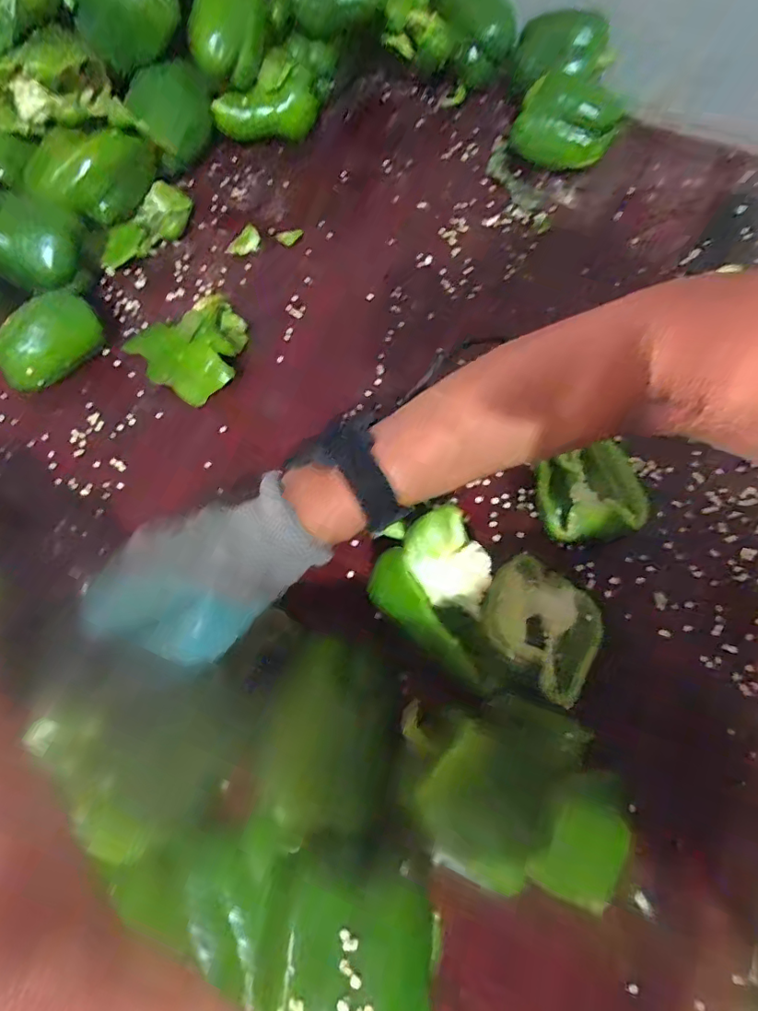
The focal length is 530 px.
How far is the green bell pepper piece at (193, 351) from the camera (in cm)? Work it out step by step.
Edges: (150, 380), (233, 308)
Real size ≈ 8.9 cm
Size in pixels = sqrt((233 - 150)^2 + (380 - 308)^2) = 110 px
Depth = focal length * real size / size in pixels = 530 * 8.9 / 110 = 42.9 cm
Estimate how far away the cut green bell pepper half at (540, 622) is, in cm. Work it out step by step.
Edges: (486, 590), (594, 661)
Real size ≈ 8.2 cm
Size in pixels = sqrt((594 - 486)^2 + (661 - 590)^2) = 129 px
Depth = focal length * real size / size in pixels = 530 * 8.2 / 129 = 33.7 cm
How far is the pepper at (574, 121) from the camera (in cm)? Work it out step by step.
Edges: (587, 77), (546, 170)
Real size ≈ 10.6 cm
Size in pixels = sqrt((587 - 546)^2 + (170 - 77)^2) = 102 px
Depth = focal length * real size / size in pixels = 530 * 10.6 / 102 = 55.1 cm
